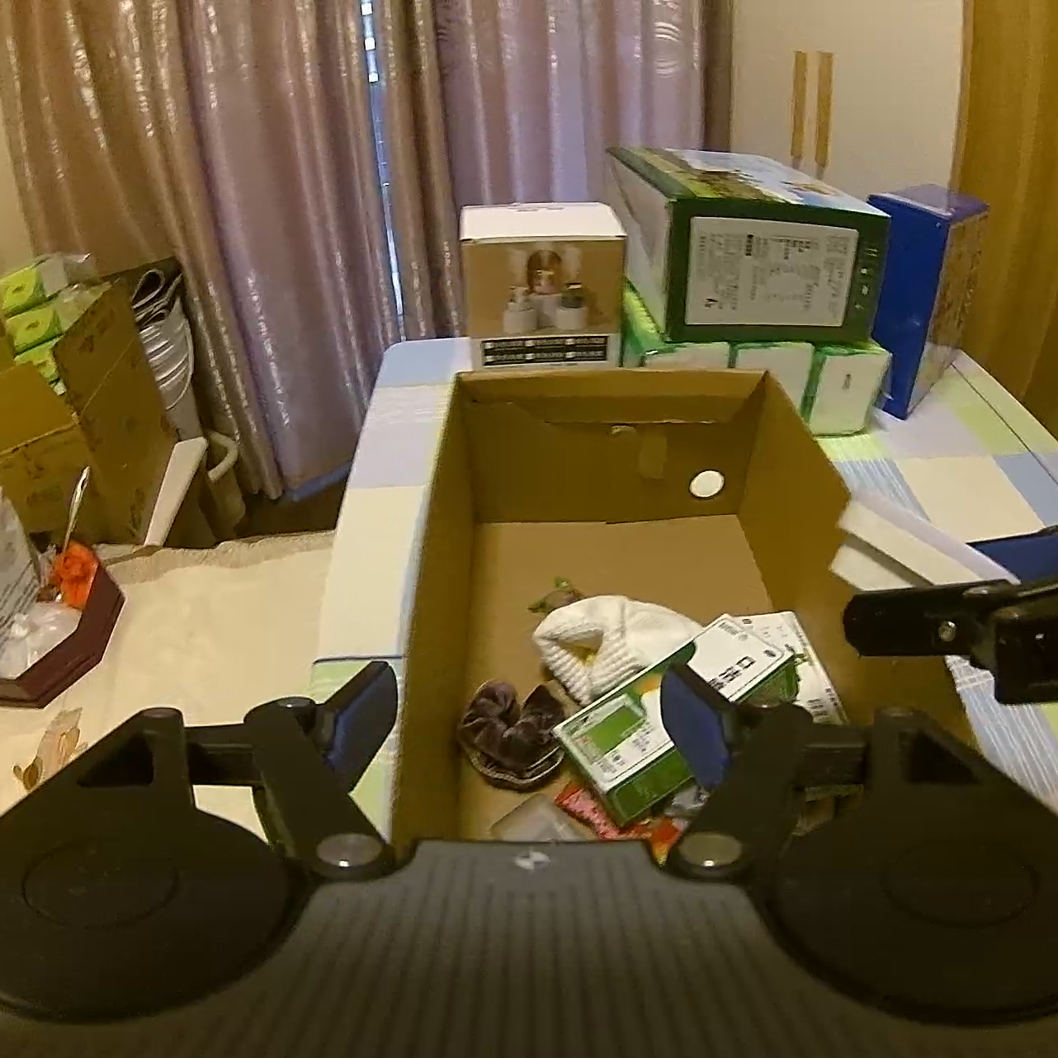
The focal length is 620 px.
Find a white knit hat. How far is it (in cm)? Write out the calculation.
Location: (614, 639)
Opposite edges: (550, 671), (658, 604)
Span in pixels = √((658 - 550)² + (671 - 604)²) = 127 px
True span ≈ 7.1 cm
Distance from the camera = focal length · true span / span in pixels = 620 · 7.1 / 127 = 34.7 cm
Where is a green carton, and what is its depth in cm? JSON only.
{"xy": [630, 734], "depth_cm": 27.8}
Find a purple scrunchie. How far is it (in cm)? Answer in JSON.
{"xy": [511, 727], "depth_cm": 30.7}
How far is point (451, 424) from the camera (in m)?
0.368
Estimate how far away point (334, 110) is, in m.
1.125
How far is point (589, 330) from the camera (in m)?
0.511
